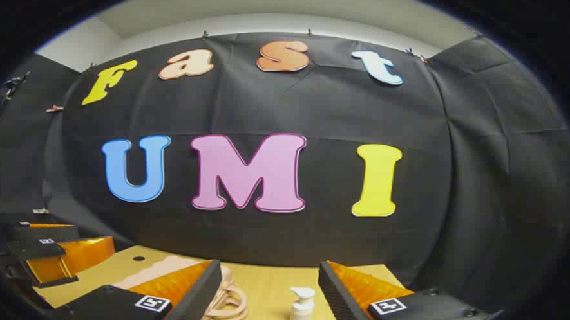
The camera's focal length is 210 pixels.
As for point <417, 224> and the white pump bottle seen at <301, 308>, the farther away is point <417, 224>.
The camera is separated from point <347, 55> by 70 centimetres.
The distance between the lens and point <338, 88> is 68 centimetres.
